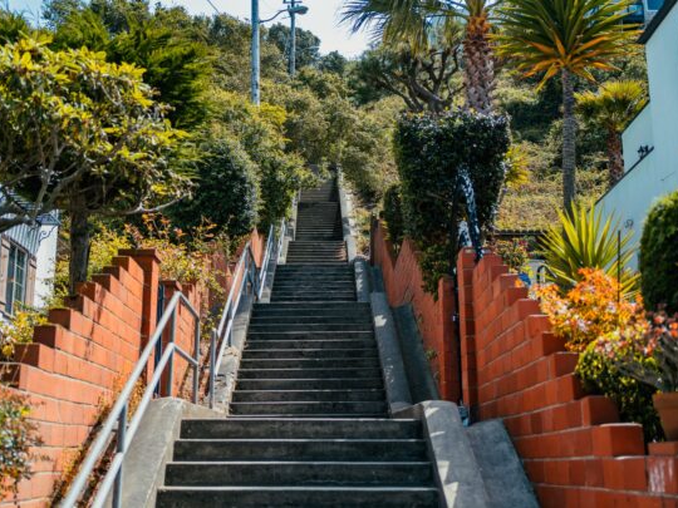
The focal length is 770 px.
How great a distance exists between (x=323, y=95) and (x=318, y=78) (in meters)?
1.30

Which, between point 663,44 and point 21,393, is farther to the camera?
point 663,44

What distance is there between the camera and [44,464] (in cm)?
440

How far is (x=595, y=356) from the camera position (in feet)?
14.1

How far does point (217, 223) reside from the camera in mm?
13404

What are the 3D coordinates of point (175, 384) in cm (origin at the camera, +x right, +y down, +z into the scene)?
(-172, 137, 801)

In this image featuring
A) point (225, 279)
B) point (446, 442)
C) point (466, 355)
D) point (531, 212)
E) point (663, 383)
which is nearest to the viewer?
point (663, 383)

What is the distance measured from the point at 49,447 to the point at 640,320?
3.33 metres

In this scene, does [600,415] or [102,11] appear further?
[102,11]

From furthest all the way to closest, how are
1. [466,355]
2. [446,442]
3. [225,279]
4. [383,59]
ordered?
[383,59] → [225,279] → [466,355] → [446,442]

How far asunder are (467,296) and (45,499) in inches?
161

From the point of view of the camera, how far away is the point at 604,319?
4.79m

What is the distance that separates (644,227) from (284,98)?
2473cm

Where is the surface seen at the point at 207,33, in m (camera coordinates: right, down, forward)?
(-5.51, -9.27, 32.14)

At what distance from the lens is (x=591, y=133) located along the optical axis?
28.0 metres

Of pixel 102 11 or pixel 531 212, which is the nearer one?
pixel 102 11

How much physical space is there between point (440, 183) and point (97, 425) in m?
5.71

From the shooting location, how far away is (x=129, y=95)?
606 cm

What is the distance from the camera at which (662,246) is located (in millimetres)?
3765

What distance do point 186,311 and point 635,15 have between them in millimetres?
21536

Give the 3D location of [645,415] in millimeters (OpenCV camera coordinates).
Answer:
(1620, 855, 4125)

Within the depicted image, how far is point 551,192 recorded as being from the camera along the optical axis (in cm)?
2525

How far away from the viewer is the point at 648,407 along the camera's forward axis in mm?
4129
